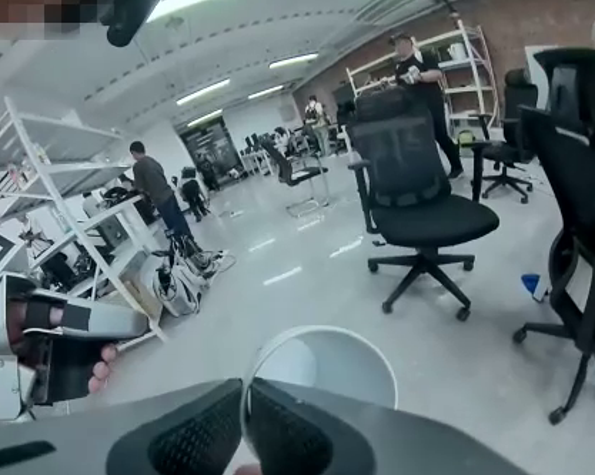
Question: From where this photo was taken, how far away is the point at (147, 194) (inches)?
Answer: Approximately 82.1 in

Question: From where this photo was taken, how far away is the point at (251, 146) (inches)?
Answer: Approximately 217.2 in

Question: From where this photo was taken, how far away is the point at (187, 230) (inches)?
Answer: Approximately 92.9 in

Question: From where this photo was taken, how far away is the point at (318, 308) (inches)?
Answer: Approximately 49.2 in

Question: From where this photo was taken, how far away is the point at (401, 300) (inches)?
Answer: Approximately 44.9 in

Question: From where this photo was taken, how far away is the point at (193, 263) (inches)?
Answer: Approximately 79.9 in

